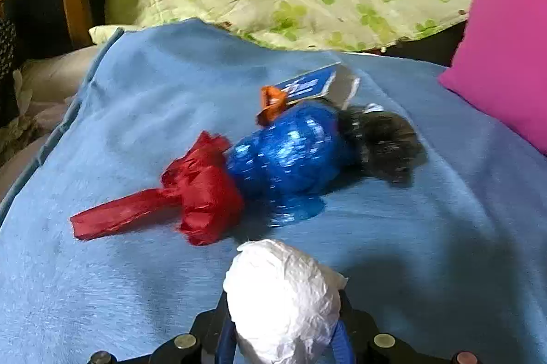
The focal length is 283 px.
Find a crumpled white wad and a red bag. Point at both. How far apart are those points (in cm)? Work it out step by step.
Crumpled white wad: at (286, 310), depth ≈ 8.1 cm
Red bag: at (198, 200), depth ≈ 17.5 cm
Difference across the image ≈ 6.6 cm
Depth difference = 17.5 - 8.1 = 9.4 cm
Distance = √(difference across the image² + depth difference²) = √(6.6² + 9.4²) = 11.5 cm
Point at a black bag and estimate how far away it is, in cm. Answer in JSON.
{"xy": [387, 144], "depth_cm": 22.0}
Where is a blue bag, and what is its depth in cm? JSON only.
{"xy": [290, 154], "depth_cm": 19.2}
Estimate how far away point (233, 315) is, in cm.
8.9
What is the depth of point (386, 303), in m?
0.167
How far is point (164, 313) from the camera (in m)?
0.159
